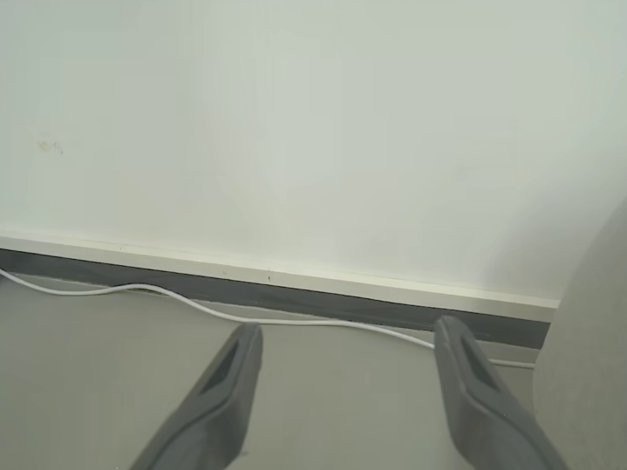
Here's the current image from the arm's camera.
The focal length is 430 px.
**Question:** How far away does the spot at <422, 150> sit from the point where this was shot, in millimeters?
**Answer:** 420 millimeters

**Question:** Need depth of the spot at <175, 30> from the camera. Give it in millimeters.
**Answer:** 424 millimeters

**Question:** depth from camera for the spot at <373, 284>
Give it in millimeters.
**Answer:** 521 millimeters

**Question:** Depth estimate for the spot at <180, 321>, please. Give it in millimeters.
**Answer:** 585 millimeters

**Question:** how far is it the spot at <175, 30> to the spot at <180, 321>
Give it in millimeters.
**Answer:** 347 millimeters

